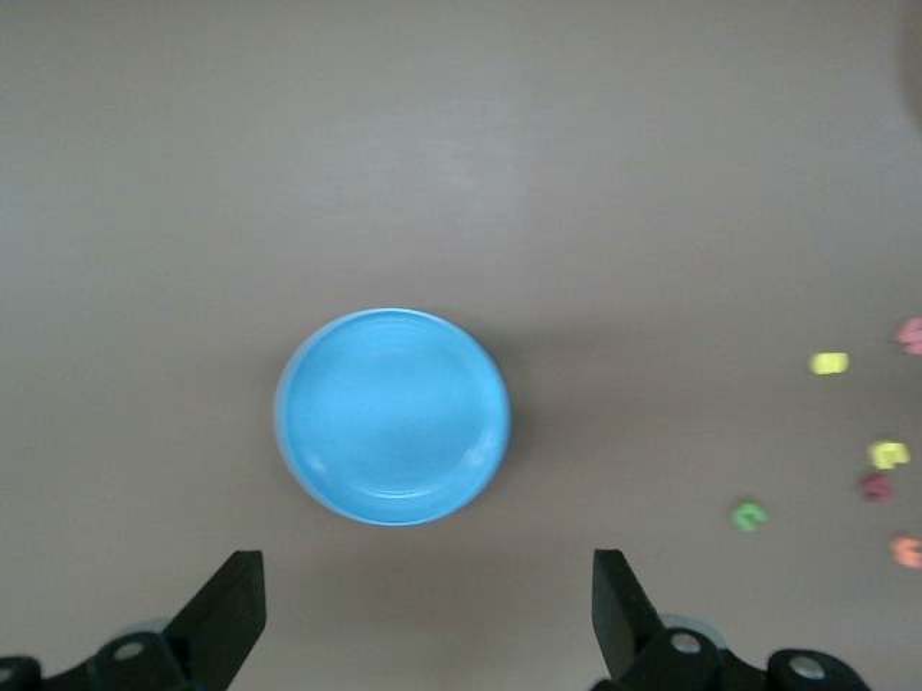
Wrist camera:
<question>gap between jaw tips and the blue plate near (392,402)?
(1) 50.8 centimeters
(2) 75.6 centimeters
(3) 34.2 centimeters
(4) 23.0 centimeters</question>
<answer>(3) 34.2 centimeters</answer>
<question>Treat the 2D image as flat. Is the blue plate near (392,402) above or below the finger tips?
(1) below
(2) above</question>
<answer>(2) above</answer>
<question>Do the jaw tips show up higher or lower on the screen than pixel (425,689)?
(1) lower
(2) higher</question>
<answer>(2) higher</answer>
